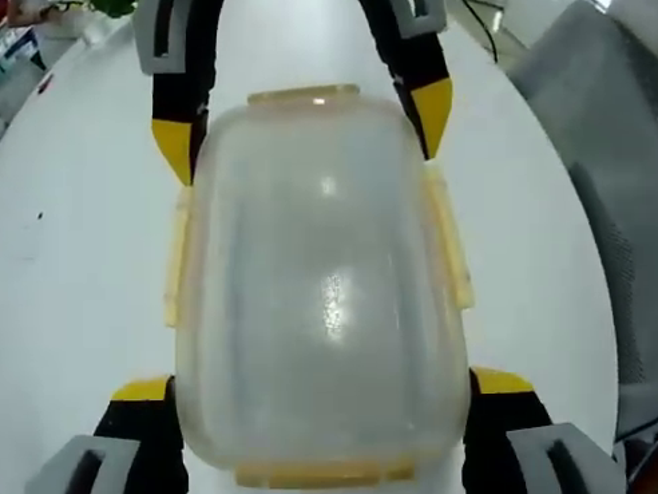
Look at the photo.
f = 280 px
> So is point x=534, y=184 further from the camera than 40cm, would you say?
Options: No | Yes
No
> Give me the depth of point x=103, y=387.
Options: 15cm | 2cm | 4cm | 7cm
15cm
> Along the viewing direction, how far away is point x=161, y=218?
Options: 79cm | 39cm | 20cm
20cm
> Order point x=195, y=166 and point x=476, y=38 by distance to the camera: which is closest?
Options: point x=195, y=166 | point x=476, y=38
point x=195, y=166
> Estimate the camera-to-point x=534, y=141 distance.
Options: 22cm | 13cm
22cm
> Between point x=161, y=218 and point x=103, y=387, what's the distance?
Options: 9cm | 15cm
15cm
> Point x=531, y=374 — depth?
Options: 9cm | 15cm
15cm
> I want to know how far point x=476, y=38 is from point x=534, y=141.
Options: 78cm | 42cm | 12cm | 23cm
23cm
